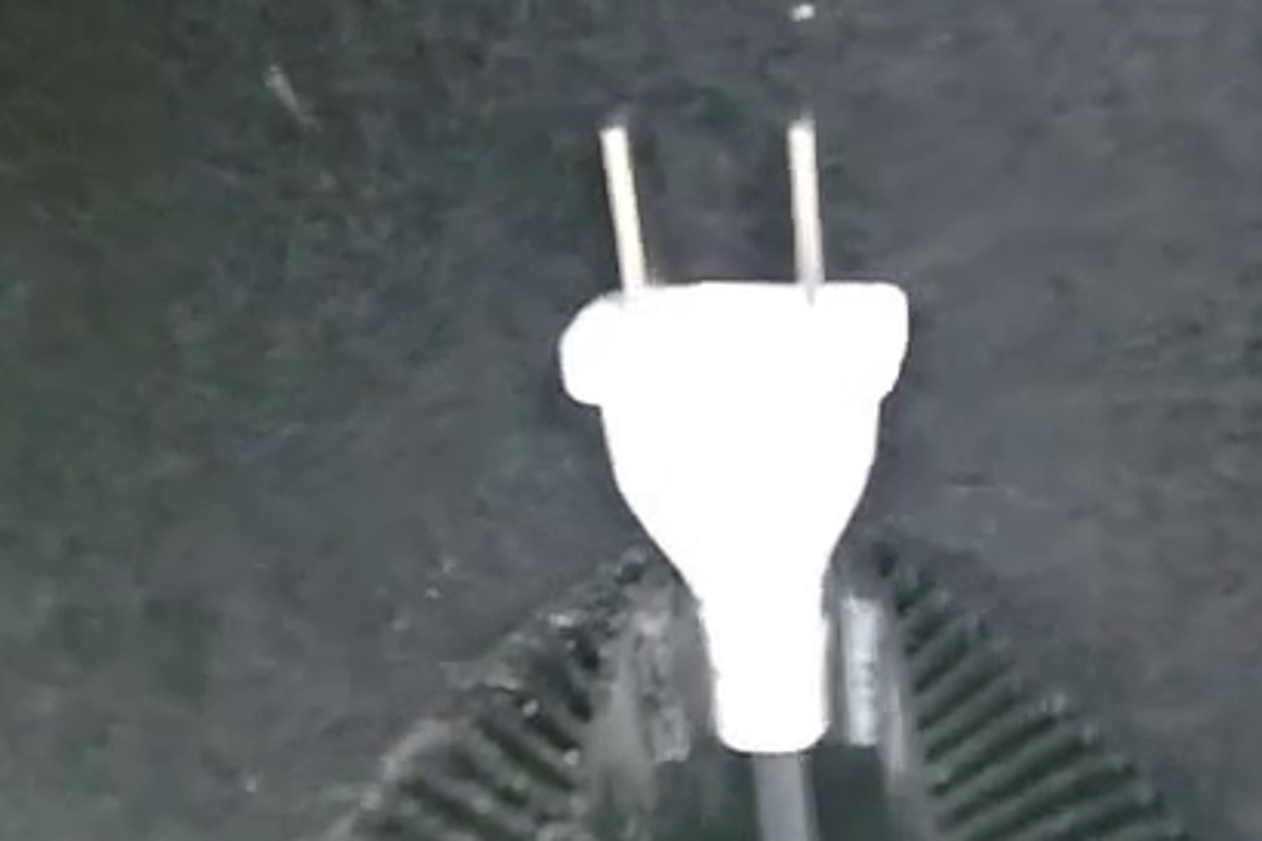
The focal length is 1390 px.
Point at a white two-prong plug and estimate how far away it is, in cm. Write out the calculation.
Position in the image: (737, 392)
Edges: (573, 396), (872, 454)
Size in pixels = √((872 - 573)² + (454 - 396)²) = 305 px
True size ≈ 2.4 cm
Depth = focal length × true size / size in pixels = 1390 × 2.4 / 305 = 10.9 cm
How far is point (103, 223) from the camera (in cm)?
10.4
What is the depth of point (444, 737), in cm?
9.9
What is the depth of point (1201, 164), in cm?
10.9
